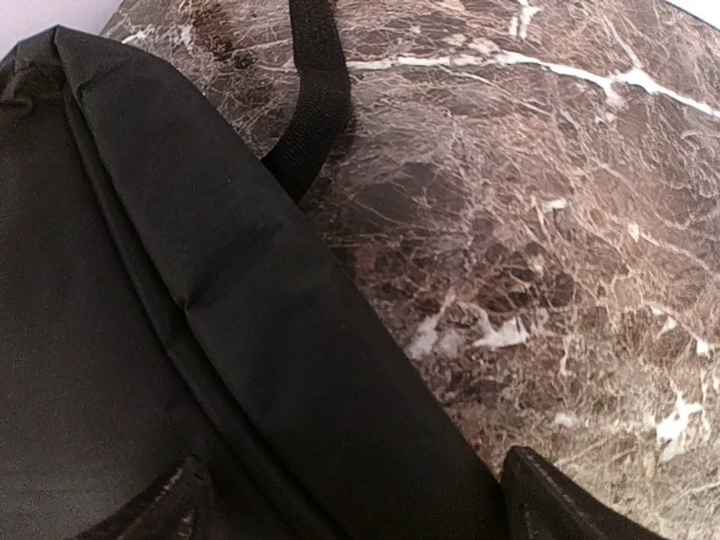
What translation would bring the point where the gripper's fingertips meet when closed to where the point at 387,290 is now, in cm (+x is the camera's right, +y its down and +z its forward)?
(1.1, -4.7, 5.0)

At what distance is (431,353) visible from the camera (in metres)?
0.135

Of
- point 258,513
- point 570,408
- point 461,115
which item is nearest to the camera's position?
point 258,513

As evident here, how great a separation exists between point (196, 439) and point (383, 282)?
0.278ft

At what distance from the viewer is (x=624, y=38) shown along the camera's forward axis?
14.4 centimetres

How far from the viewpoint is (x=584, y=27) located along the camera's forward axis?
0.149 meters

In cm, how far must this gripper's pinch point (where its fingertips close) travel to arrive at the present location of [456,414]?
5.2

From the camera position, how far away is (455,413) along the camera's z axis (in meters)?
0.130

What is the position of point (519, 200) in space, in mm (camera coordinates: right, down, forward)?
(66, -28, 139)

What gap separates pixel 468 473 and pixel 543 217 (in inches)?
3.91

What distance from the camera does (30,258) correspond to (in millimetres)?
101

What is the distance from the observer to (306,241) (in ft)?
0.318

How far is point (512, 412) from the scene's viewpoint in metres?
0.126

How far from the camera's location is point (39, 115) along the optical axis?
0.354ft

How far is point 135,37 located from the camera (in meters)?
0.202

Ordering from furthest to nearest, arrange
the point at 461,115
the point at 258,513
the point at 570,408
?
1. the point at 461,115
2. the point at 570,408
3. the point at 258,513

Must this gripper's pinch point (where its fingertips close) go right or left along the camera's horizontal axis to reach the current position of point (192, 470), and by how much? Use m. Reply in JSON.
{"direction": "left", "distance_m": 0.043}

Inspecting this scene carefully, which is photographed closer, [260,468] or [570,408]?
[260,468]

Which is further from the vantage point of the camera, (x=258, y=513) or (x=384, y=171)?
(x=384, y=171)

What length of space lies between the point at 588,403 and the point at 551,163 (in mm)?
96

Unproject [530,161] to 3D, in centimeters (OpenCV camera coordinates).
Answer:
(7.3, -4.5, 14.1)

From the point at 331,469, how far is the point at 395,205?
9.9 cm

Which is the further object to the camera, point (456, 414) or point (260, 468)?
point (456, 414)

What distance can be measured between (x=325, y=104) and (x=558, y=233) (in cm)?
10.8

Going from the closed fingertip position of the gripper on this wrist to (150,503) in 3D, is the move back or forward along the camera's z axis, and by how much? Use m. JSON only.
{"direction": "back", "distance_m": 0.028}

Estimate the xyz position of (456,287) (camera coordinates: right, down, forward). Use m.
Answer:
(0.039, 0.006, 0.138)
